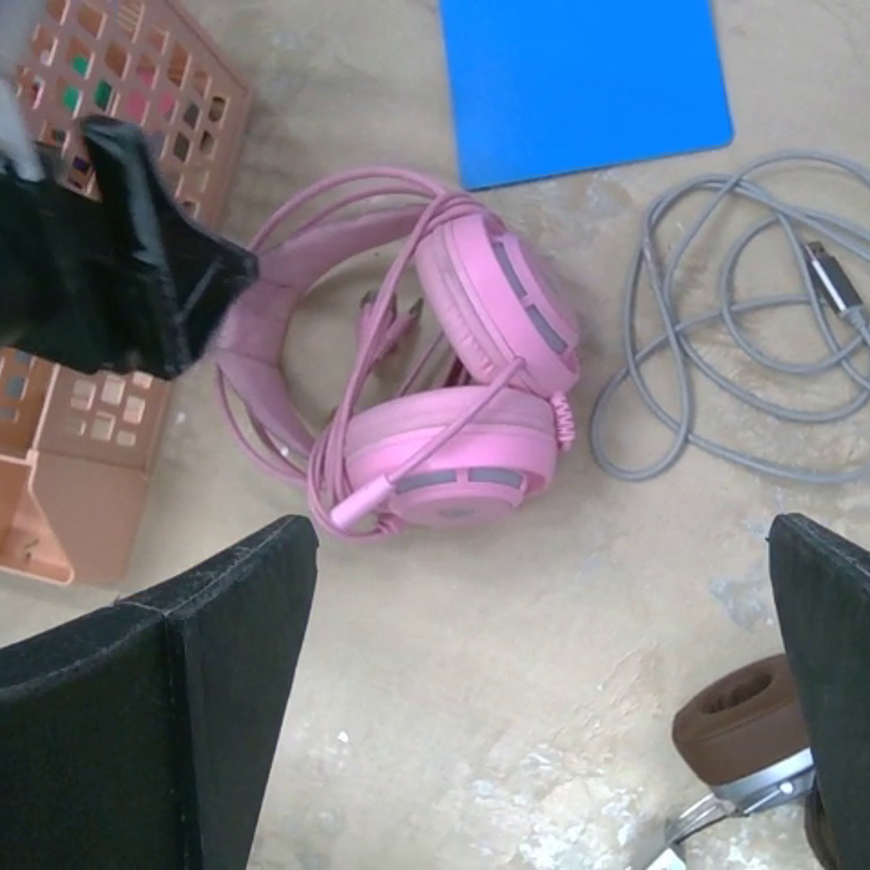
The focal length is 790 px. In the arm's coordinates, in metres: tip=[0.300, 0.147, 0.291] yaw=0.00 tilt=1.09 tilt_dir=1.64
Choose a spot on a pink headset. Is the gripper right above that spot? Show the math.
Pink headset: pixel (441, 457)
Where the gripper would land: (620, 575)
Error right in the picture ≈ -0.071 m
Error up in the picture ≈ 0.048 m
Picture right, in the arm's axes = (cos(yaw), sin(yaw)) = (cos(0.00), sin(0.00)) = (1.000, 0.000)
Picture up, in the arm's axes = (-sin(yaw), cos(yaw)) = (0.000, 1.000)
Move = error right · picture right + error up · picture up = -0.071 · (1.000, 0.000) + 0.048 · (0.000, 1.000) = (-0.071, 0.048) m
New position = tip + move = (0.300, 0.147) + (-0.071, 0.048) = (0.229, 0.195) m
Distance to move = √((-0.071)² + 0.048²) = 0.086 m
Lined up (within 0.02 m)? 0.086 ≥ 0.02, so no
